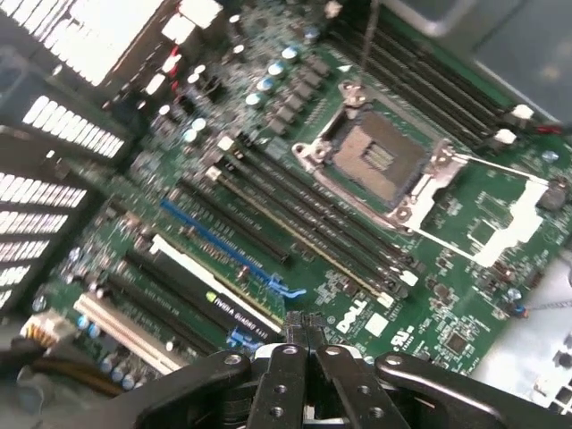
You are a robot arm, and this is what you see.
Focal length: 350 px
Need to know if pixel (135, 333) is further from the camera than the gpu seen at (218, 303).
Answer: Yes
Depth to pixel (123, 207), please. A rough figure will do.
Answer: 0.17 metres
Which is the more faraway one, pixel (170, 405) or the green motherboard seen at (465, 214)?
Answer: The green motherboard seen at (465, 214)
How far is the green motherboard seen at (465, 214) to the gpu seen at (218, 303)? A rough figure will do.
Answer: 0.18 metres
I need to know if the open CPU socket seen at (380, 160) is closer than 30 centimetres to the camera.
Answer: Yes
